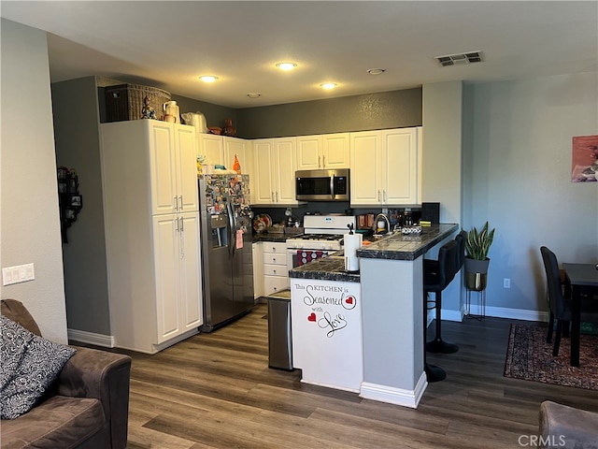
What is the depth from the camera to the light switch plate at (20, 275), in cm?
282.4
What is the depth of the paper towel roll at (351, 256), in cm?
320.1
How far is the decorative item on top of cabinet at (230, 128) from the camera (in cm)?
570.7
